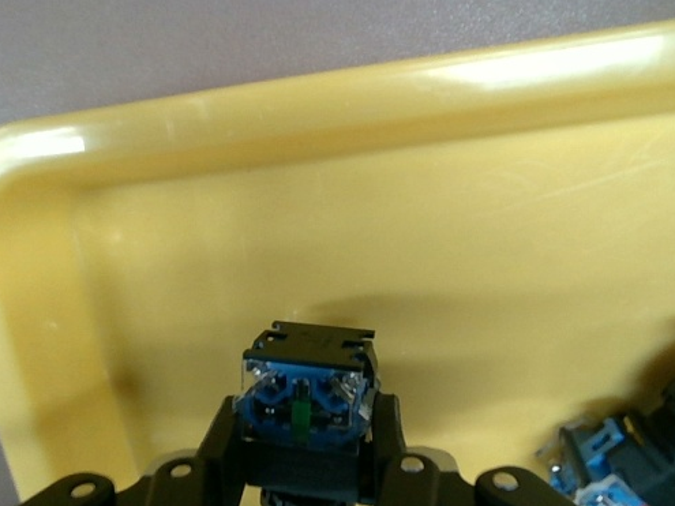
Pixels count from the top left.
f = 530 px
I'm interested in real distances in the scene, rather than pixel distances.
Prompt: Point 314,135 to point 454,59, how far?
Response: about 4.1 centimeters

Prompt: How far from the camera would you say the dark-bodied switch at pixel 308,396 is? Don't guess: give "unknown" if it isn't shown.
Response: about 13.8 centimeters

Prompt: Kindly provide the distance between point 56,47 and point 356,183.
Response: about 10.2 centimeters

